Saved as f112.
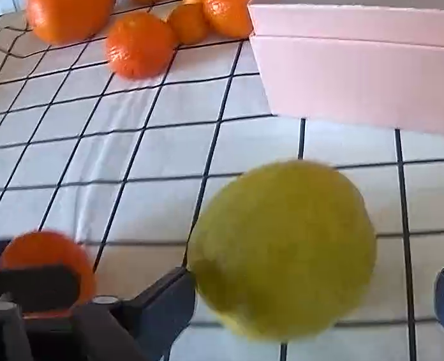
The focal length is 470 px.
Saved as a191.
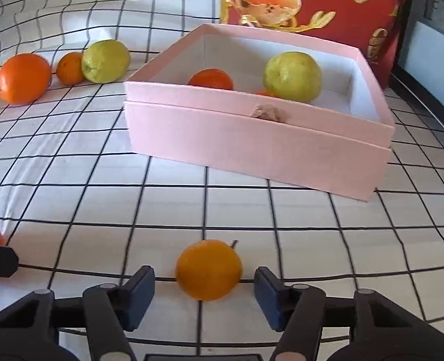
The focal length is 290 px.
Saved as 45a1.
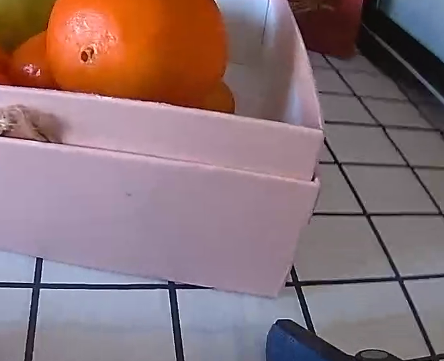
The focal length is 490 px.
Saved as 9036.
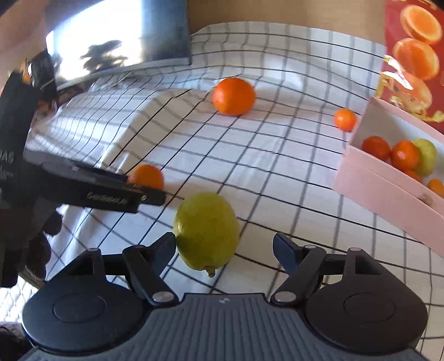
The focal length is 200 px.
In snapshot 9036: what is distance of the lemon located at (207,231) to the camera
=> roughly 11.9 cm
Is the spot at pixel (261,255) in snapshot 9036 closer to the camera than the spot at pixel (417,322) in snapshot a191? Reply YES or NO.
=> NO
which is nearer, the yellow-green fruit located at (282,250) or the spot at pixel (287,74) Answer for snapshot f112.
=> the yellow-green fruit located at (282,250)
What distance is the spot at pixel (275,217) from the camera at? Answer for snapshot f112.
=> roughly 12.5 cm
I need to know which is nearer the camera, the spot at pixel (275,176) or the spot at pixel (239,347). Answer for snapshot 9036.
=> the spot at pixel (239,347)
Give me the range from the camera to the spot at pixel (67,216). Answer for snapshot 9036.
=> roughly 23.5 cm
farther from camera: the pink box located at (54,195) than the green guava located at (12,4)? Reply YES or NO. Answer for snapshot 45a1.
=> NO
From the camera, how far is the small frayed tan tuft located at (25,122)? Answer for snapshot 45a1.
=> roughly 13.7 cm
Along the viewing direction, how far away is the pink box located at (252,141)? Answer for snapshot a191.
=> roughly 21.3 cm
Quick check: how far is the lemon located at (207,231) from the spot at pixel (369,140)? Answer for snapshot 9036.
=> roughly 27.0 cm
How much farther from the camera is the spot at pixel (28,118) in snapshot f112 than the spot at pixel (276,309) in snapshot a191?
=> 24.3 cm
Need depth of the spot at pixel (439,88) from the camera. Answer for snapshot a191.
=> roughly 29.5 cm
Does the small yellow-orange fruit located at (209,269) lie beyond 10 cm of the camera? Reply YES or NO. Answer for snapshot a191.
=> YES
